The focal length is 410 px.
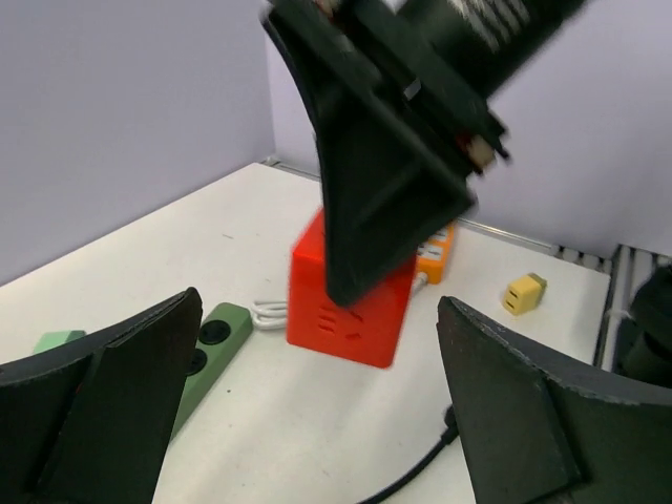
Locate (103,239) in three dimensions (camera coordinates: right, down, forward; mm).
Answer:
(-371, -24, 656)

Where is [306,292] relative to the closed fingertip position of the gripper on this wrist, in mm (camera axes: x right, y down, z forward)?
(-8, 0, 49)

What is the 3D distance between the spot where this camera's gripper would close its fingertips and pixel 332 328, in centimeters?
5.9

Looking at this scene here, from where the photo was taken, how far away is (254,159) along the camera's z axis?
0.908 meters

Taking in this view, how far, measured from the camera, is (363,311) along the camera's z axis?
195 millimetres

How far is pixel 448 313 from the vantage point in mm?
135

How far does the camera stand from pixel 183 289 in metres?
0.564

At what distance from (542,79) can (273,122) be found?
1.798 feet

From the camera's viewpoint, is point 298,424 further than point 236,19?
No

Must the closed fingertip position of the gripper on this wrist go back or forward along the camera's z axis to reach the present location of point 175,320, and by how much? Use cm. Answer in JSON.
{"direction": "back", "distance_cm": 2.4}

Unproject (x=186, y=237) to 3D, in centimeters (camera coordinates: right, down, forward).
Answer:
(-23.9, -2.7, 66.3)

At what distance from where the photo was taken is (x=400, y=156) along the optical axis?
0.501ft

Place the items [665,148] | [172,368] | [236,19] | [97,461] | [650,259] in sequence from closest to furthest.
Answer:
[97,461] → [172,368] → [665,148] → [650,259] → [236,19]

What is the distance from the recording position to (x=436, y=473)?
36.6 cm

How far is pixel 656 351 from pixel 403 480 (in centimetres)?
27.5

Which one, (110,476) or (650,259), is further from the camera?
(650,259)

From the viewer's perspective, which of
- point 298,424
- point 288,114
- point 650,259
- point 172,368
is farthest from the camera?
point 288,114

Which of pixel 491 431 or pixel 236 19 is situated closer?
pixel 491 431

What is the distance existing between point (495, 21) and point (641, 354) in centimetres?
40.4

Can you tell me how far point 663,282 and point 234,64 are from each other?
0.738 meters

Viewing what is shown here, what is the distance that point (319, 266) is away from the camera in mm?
189

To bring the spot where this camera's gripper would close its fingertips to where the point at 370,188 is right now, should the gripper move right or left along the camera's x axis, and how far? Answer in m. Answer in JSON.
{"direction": "right", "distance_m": 0.020}

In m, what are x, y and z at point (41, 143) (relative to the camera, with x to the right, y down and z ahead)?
(-0.392, -0.149, 0.544)

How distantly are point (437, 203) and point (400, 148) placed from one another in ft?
0.080

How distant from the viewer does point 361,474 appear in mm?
364

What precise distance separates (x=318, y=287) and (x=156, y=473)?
102mm

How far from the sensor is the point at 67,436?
0.075m
